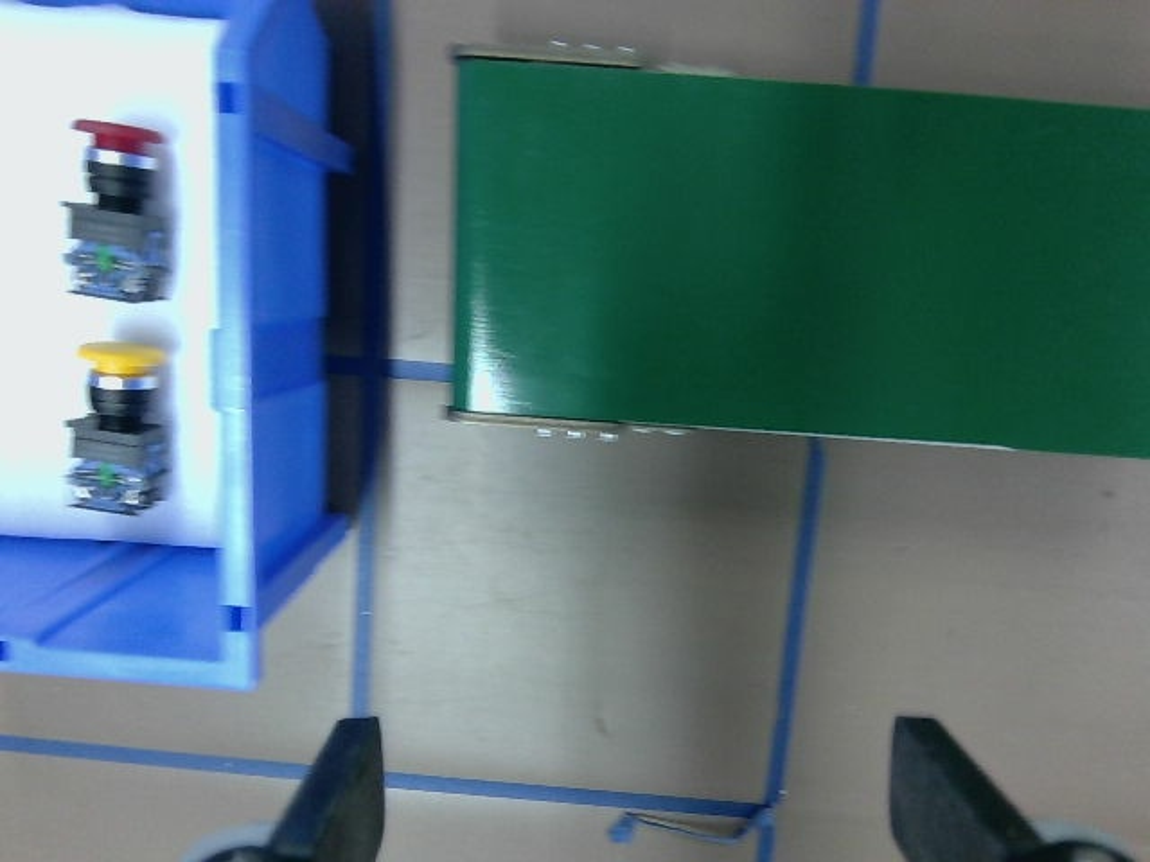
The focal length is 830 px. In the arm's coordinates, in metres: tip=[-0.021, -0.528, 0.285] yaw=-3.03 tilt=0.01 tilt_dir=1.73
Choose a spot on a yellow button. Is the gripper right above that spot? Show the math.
Yellow button: pixel (114, 358)
Where the gripper would land: (606, 474)
Gap right in the image ≈ -0.228 m
Gap up in the image ≈ 0.069 m
Image right, in the arm's axes = (cos(yaw), sin(yaw)) = (cos(-3.03), sin(-3.03)) = (-0.994, -0.111)
Image up, in the arm's axes = (-sin(yaw), cos(yaw)) = (0.111, -0.994)
Move = gap right × image right + gap up × image up = -0.228 × (-0.994, -0.111) + 0.069 × (0.111, -0.994) = (0.234, -0.043) m
New position = tip + move = (-0.021, -0.528) + (0.234, -0.043) = (0.213, -0.571) m
Distance to move = √(0.234² + (-0.043)²) = 0.238 m
Lined up (within 0.02 m)? 0.238 ≥ 0.02, so no
